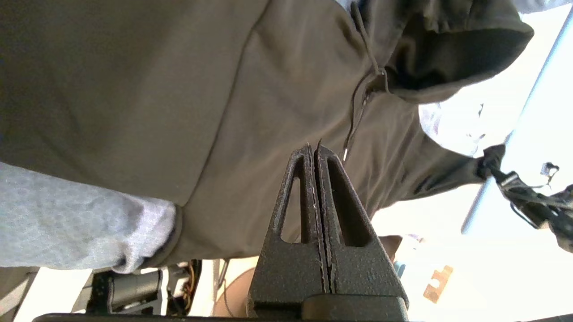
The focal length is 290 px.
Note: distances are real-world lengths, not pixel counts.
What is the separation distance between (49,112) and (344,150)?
35.6 centimetres

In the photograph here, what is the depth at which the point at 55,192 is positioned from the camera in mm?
214

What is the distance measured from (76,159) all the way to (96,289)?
0.686 meters

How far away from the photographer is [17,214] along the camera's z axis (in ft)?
0.689

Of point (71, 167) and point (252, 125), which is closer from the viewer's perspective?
point (71, 167)

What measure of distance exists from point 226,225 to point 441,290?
1772 mm

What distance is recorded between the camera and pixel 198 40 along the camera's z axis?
0.215 metres

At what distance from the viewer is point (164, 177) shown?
9.35 inches

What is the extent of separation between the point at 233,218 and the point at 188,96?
0.152 m

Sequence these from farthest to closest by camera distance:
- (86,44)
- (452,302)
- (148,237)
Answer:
(452,302)
(148,237)
(86,44)

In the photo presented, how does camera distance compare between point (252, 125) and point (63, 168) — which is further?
point (252, 125)

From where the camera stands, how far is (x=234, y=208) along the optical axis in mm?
315

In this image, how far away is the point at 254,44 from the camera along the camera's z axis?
25.1cm

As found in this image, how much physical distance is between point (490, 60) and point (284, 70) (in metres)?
0.303

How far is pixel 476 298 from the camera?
5.172 feet

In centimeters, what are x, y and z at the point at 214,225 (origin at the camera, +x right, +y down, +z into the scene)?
(-7.5, 6.7, 30.6)

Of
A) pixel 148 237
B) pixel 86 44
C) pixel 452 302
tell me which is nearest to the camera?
pixel 86 44

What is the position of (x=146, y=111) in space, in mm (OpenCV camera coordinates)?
(-101, -36, 210)

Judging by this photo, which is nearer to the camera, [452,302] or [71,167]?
[71,167]

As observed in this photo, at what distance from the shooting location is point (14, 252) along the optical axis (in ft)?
0.751

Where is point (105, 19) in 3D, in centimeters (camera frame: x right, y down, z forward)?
(-11.5, -9.0, 18.4)

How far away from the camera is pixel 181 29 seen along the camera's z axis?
0.204 metres

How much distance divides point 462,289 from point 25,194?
1.961 meters
